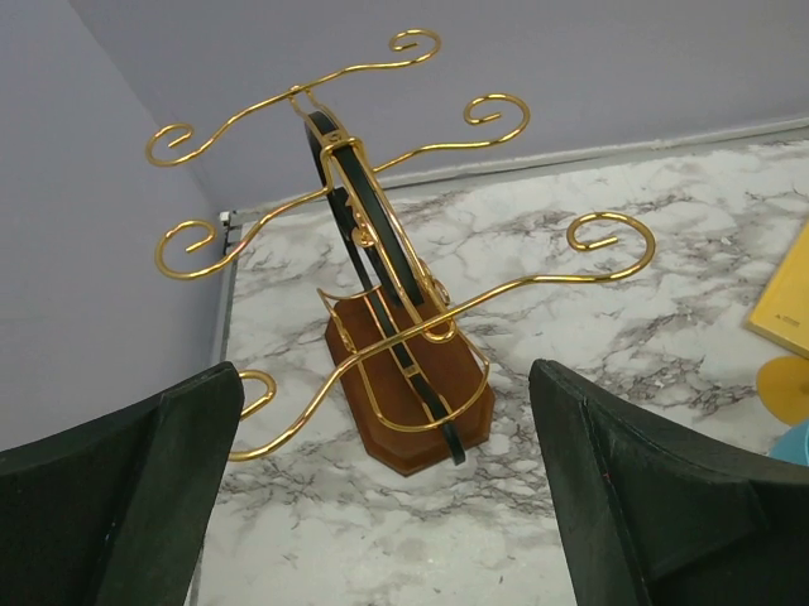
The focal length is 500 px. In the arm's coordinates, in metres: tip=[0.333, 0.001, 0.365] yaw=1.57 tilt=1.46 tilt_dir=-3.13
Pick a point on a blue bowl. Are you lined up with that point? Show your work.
Blue bowl: pixel (788, 445)
Spot straight below the gripper: (451, 545)
Gap right in the picture ≈ 0.223 m
Gap up in the picture ≈ 0.029 m
Picture right, in the arm's axes = (cos(yaw), sin(yaw)) = (cos(1.57), sin(1.57)) = (0.001, 1.000)
Picture up, in the arm's axes = (-sin(yaw), cos(yaw)) = (-1.000, 0.001)
Move = gap right × picture right + gap up × picture up = 0.223 × (0.001, 1.000) + 0.029 × (-1.000, 0.001) = (-0.029, 0.223) m
Target = tip + move = (0.333, 0.001) + (-0.029, 0.223) = (0.304, 0.224) m
Length of the move = √((-0.029)² + 0.223²) = 0.225 m
Lined up (within 0.02 m)? 0.225 ≥ 0.02, so no
